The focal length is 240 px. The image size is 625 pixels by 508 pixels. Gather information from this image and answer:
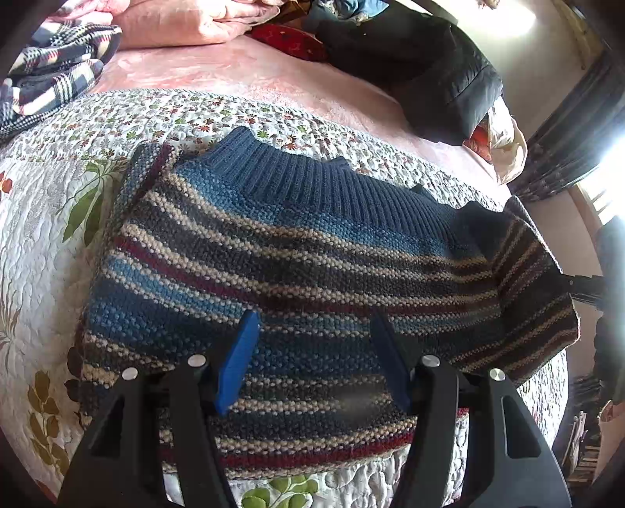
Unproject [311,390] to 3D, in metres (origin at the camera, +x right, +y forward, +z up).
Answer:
(-0.001, 0.129, -0.081)

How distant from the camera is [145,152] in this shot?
0.493 ft

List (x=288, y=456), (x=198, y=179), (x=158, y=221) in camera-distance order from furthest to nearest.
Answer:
(x=198, y=179), (x=158, y=221), (x=288, y=456)

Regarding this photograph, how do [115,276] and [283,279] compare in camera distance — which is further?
[283,279]

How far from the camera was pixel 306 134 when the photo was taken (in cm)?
28.1

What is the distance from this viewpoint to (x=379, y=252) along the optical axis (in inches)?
7.45

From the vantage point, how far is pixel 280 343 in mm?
137

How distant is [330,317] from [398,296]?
0.200ft

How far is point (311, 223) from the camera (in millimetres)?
176

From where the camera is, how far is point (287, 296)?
15.1cm

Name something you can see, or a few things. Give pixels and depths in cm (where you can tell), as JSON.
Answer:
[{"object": "floral quilt", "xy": [47, 219]}, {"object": "striped sweater", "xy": [274, 266], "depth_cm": 15.7}]

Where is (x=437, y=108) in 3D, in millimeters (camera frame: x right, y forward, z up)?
(236, 349, 283)

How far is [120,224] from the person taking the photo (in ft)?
0.41

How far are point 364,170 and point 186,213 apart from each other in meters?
0.23

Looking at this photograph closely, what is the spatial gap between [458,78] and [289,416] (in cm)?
58.4

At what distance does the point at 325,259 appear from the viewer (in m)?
0.17

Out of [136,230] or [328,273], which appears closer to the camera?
[136,230]

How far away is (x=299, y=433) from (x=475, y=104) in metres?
0.59
